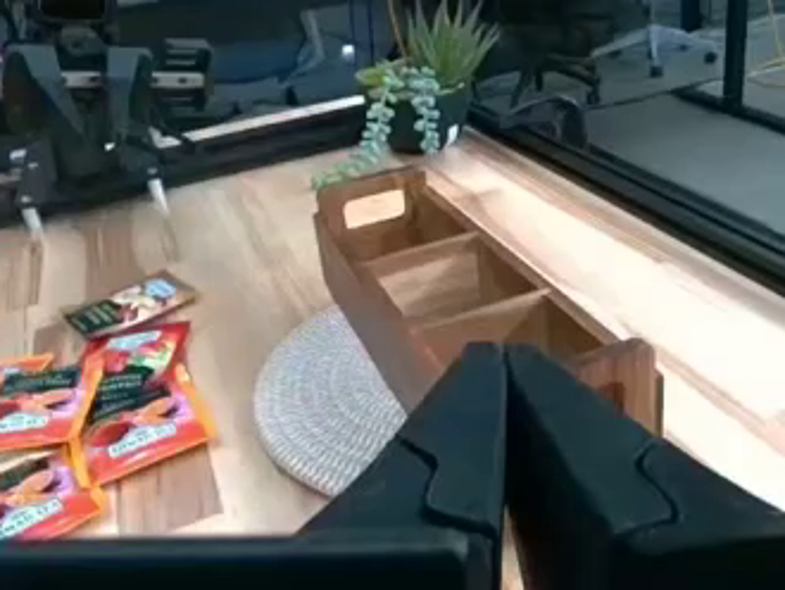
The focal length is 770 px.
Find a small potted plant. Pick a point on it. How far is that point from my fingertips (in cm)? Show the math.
Where the fingertips would meet: pixel (514, 371), depth ≈ 10.9 cm
Small potted plant: pixel (415, 84), depth ≈ 69.3 cm
Forward = object depth − fingertip depth = 69.3 − 10.9 = 58.4 cm
Right of the fingertips ≈ -3.3 cm
Down from the fingertips ≈ -15.9 cm
Straight-line distance = √(forward² + right² + down²) = √(58.4² + (-3.3)² + (-15.9)²) = 60.6 cm
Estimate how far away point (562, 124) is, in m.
0.718
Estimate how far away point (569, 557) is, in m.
0.070
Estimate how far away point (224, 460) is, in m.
0.361
